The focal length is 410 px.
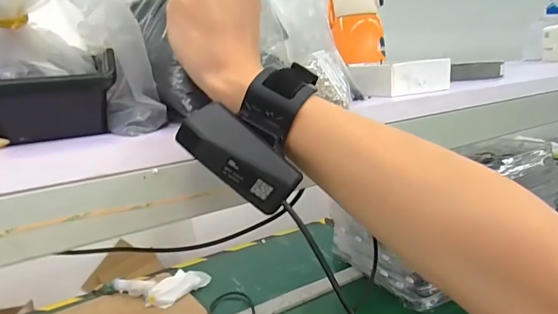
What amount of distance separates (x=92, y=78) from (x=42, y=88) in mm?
29

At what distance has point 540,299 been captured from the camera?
0.186 metres

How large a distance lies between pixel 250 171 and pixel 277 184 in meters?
0.017

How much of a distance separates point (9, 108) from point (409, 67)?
341mm

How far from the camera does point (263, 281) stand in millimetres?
998

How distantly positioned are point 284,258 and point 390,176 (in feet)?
3.015

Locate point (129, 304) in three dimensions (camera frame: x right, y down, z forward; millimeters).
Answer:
(-324, 322, 887)

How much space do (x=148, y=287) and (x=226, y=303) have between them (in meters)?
0.186

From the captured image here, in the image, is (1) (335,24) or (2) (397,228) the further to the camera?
(1) (335,24)

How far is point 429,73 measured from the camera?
42.1cm

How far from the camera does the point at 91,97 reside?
0.885 feet

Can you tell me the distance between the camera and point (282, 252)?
44.41 inches

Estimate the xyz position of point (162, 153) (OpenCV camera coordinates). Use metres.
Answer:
(-0.077, -0.002, 0.269)

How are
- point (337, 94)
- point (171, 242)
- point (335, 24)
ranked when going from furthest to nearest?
point (171, 242)
point (335, 24)
point (337, 94)

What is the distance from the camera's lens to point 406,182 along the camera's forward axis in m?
0.217

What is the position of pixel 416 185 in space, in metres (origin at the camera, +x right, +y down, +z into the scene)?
(0.072, 0.015, 0.214)

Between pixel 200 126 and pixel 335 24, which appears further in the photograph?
pixel 335 24

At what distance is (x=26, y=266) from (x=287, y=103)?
1.865 m

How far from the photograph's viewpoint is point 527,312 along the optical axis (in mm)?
191

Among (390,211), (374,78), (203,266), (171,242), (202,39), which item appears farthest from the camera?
(171,242)

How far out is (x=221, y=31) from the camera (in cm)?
26.4

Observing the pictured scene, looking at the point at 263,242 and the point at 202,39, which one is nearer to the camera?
the point at 202,39

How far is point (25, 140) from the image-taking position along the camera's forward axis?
0.876 feet
